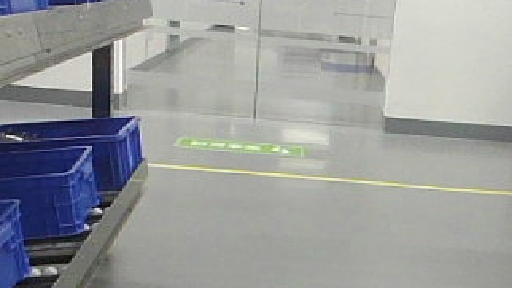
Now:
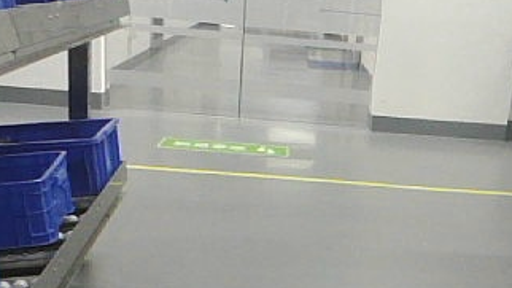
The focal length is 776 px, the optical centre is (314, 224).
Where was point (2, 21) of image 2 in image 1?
[39, 21]
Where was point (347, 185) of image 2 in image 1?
[360, 184]
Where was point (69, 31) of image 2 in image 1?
[97, 31]
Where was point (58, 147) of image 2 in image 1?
[83, 143]
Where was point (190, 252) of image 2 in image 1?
[207, 247]
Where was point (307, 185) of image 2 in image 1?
[321, 184]
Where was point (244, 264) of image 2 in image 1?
[260, 259]
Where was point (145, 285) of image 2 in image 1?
[165, 278]
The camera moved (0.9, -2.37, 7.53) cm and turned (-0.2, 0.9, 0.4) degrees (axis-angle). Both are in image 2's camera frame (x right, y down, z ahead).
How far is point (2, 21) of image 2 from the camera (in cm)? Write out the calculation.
Match in image 1: (39, 21)
Lens distortion: small
With the camera's turn undone = (39, 21) rotated by (0.2, -0.9, -0.4) degrees = (24, 19)
Parallax in x = 24 - 2 = 22 px
Pixels from centre = 24 - 314 = -290 px
Depth = (focal length × move right - pixels from centre × move ahead) / parallax = (776 × 0.9 - (-290) × 7.53) / 22 = (698.4 - (-2183.7)) / 22 = 2882.1 / 22 = 131.0 cm
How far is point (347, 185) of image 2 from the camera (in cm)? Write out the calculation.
Match in image 1: (360, 184)
Lens distortion: small
With the camera's turn undone = (360, 184) rotated by (0.2, -0.9, -0.4) degrees = (347, 181)
Parallax in y = 181 - 185 = -4 px, too small to triangulate
Depth by eye ≈ 394.4 cm
